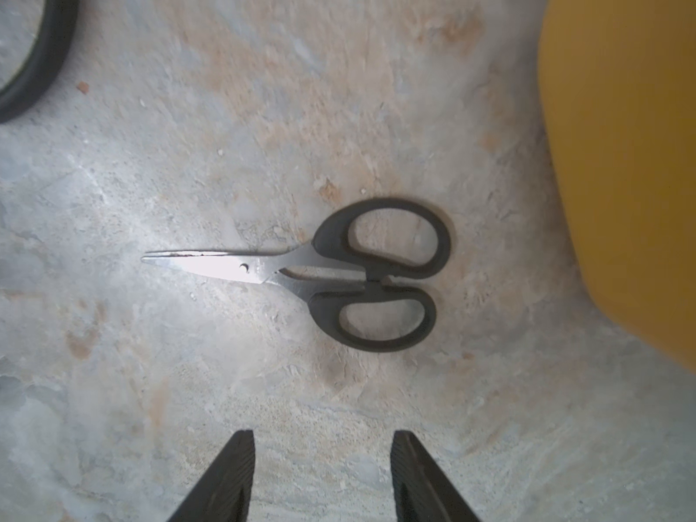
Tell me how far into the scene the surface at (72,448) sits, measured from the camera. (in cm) ~13.2 centimeters.
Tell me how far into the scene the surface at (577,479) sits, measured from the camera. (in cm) ~17.1 centimeters.
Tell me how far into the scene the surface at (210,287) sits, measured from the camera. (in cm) ~11.8 centimeters.
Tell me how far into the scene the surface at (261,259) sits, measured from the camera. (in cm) ~11.7 centimeters.
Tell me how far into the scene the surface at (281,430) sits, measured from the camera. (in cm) ~14.2 centimeters.
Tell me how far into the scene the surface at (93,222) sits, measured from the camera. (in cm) ~10.6 centimeters.
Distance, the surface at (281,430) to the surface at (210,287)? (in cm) ~7.7 centimeters.
